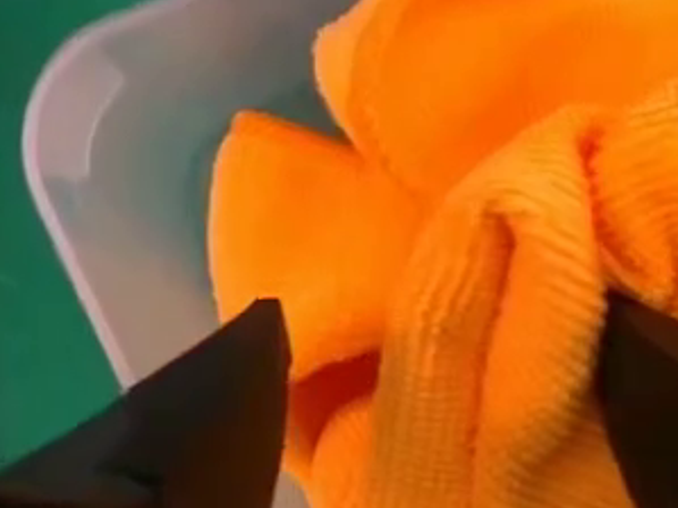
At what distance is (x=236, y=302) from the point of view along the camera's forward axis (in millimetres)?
125

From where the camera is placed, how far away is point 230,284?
0.13 metres

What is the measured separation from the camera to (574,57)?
114 millimetres

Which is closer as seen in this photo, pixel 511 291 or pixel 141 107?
pixel 511 291

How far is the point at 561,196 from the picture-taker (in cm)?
8.8

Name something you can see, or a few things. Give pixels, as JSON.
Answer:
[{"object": "clear basket", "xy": [132, 150]}]

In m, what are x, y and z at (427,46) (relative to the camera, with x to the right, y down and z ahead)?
(0.014, -0.032, 0.113)

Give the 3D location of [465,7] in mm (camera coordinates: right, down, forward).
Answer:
(20, -39, 115)

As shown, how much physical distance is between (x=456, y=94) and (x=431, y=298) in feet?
0.12

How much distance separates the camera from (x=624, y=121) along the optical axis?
89 mm

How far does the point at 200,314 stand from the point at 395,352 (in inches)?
3.24

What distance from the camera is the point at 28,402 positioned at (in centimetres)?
17.6

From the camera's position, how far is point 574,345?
9.0 cm

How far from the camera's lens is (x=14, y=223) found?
176mm

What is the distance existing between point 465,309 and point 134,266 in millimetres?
97

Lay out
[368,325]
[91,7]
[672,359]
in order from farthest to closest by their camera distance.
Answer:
[91,7], [368,325], [672,359]

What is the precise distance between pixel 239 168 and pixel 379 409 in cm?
5.1
